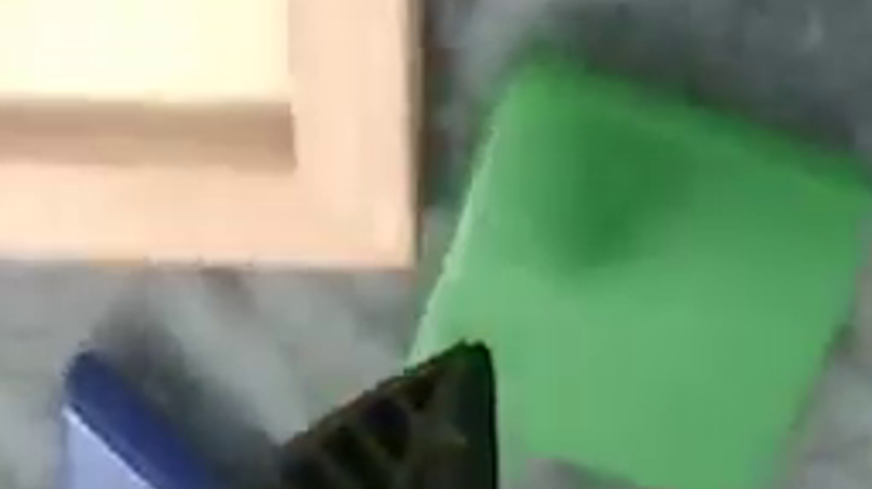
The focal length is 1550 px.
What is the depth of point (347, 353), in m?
0.153
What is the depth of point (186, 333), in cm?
15.3
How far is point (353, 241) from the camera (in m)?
0.138
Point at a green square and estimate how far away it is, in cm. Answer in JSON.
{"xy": [654, 261], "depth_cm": 14.0}
